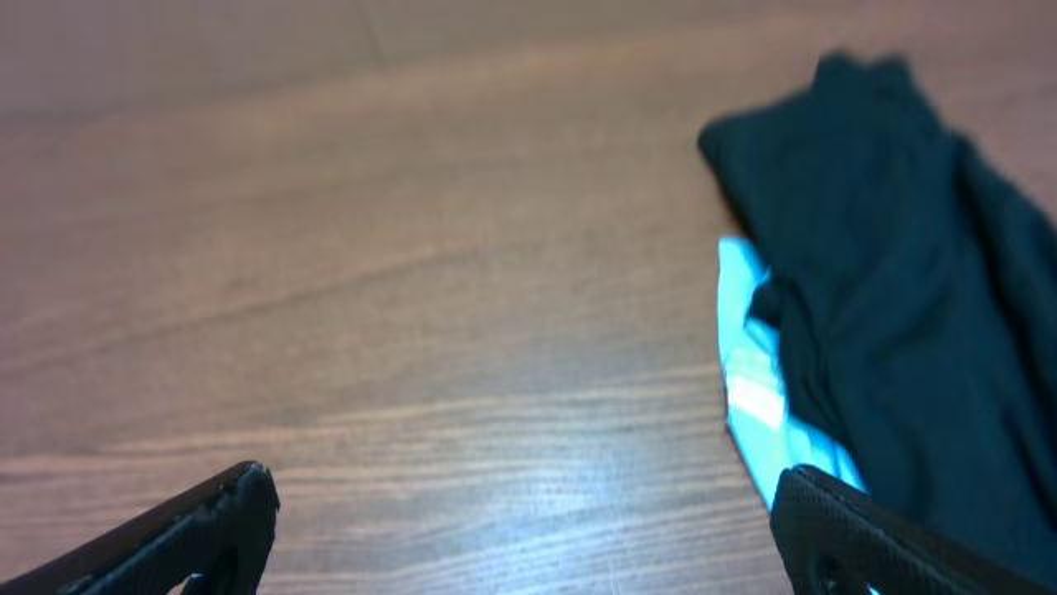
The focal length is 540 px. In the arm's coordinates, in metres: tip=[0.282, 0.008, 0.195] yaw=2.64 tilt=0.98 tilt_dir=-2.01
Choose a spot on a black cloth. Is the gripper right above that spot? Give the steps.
Black cloth: pixel (909, 296)
Where the gripper would land: (559, 577)
Error right in the image ≈ 0.196 m
Error up in the image ≈ 0.135 m
Image right, in the arm's axes = (cos(yaw), sin(yaw)) = (cos(2.64), sin(2.64)) = (-0.877, 0.481)
Image up, in the arm's axes = (-sin(yaw), cos(yaw)) = (-0.481, -0.877)
Move = error right × image right + error up × image up = 0.196 × (-0.877, 0.481) + 0.135 × (-0.481, -0.877) = (-0.237, -0.024) m
Target = tip + move = (0.282, 0.008) + (-0.237, -0.024) = (0.045, -0.016) m
Length of the move = √((-0.237)² + (-0.024)²) = 0.238 m
Lined up (within 0.02 m)? 0.238 ≥ 0.02, so no
